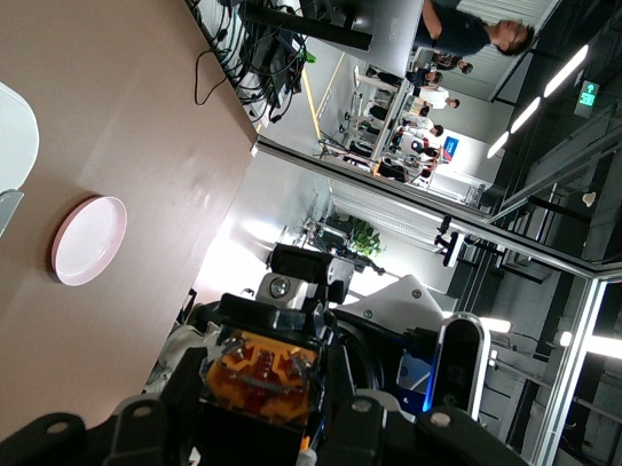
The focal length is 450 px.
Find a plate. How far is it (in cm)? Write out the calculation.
Position in the image: (89, 235)
Edge pixels: (66, 284), (109, 197)
Apparent size = √((109 − 66)² + (284 − 197)²) = 97 px
Real size ≈ 17.9 cm
Depth = focal length × real size ÷ apparent size = 450 × 17.9 ÷ 97 = 83.0 cm
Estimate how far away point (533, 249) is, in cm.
126.9
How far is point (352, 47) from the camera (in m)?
1.094
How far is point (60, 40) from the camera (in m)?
0.624
